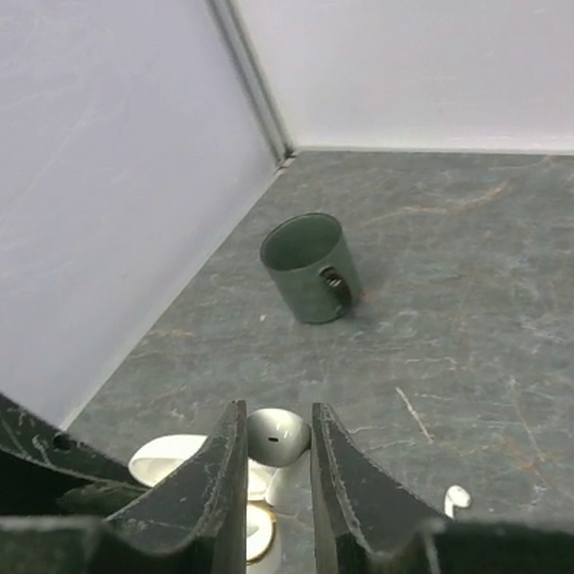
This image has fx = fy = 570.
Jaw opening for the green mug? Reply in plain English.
The span of the green mug from edge to edge is 8.2 centimetres.
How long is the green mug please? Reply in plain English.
The maximum extent of the green mug is roughly 11.9 centimetres.
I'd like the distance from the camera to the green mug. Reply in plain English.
The z-distance from the camera to the green mug is 56.1 centimetres.
